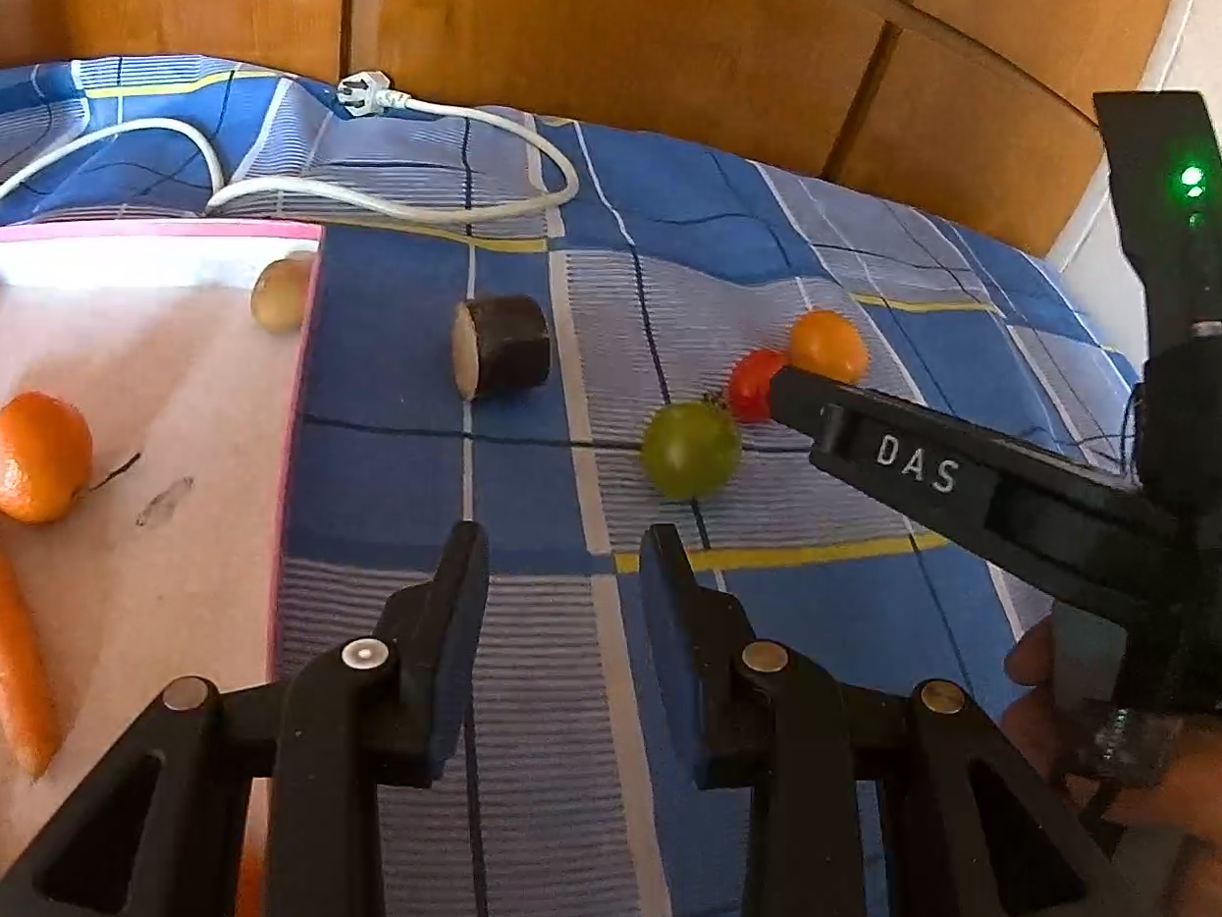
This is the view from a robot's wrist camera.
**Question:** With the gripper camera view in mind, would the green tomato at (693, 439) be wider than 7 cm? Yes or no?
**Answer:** No

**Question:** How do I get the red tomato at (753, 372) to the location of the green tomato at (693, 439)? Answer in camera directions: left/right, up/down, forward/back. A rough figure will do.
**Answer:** Left by 3 cm, down by 2 cm, back by 4 cm

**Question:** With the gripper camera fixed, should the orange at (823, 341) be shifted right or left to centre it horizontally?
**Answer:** Left

